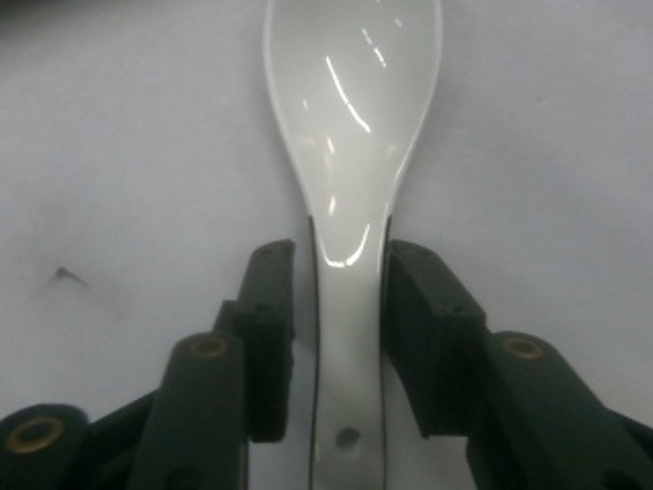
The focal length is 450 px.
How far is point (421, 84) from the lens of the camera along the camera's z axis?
9.7cm

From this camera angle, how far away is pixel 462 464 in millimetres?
109

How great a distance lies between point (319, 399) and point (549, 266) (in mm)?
68

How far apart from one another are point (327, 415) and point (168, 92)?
9.4 cm

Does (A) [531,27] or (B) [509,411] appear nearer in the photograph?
(B) [509,411]

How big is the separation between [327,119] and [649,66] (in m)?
0.09

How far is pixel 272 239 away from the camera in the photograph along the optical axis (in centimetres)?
11.4

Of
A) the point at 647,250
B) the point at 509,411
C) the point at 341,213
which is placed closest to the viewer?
the point at 509,411

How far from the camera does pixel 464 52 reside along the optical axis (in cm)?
12.2

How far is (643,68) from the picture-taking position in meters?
0.12

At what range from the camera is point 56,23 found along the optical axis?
0.405ft

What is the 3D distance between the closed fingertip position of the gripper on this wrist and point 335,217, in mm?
23

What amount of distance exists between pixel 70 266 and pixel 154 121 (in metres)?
0.04

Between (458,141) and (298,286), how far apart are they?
0.06 m

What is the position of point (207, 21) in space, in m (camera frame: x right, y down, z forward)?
(-0.034, -0.063, 0.123)

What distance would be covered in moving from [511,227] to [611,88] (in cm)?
4.6

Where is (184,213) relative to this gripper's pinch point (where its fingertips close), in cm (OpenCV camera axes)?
(-4.0, -1.5, 0.4)

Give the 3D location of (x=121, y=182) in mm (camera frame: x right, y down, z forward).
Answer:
(-56, -17, 118)

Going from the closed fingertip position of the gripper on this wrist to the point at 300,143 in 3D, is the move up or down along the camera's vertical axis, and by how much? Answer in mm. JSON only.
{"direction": "up", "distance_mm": 28}

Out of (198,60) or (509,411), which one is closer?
(509,411)

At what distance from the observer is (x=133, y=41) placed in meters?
0.12

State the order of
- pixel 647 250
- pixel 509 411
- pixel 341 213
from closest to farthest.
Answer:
1. pixel 509 411
2. pixel 341 213
3. pixel 647 250

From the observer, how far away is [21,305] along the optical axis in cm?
11.4

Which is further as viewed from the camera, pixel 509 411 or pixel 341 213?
pixel 341 213

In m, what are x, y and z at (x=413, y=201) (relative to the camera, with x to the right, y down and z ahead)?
(0.022, -0.011, 0.116)

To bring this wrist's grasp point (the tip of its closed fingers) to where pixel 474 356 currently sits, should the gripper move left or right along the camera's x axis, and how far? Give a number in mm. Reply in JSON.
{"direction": "right", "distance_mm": 21}

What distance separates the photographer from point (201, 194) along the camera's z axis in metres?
0.12
